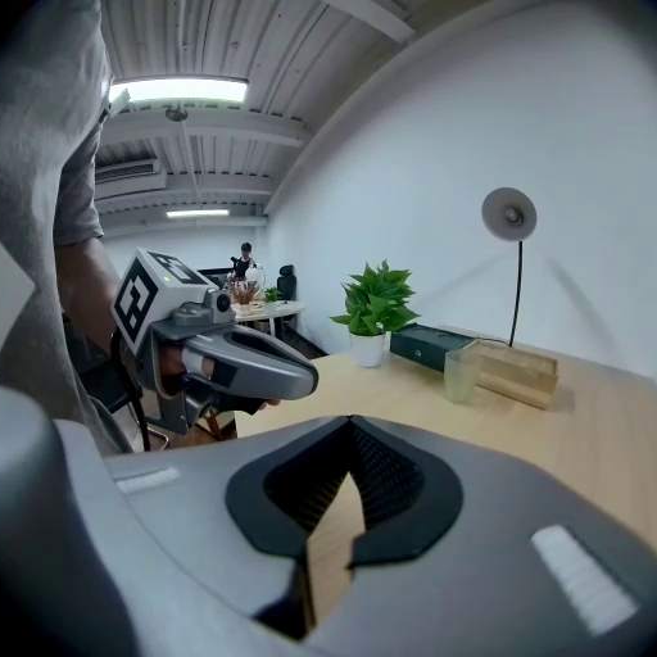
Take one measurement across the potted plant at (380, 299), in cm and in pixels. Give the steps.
Real span: about 22.9 cm
Opposite edges: (351, 336), (405, 269)
Apparent span = sqrt((405 - 351)^2 + (336 - 269)^2) = 86 px
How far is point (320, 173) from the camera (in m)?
1.74
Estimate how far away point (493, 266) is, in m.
0.71
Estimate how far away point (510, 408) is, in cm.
31.7
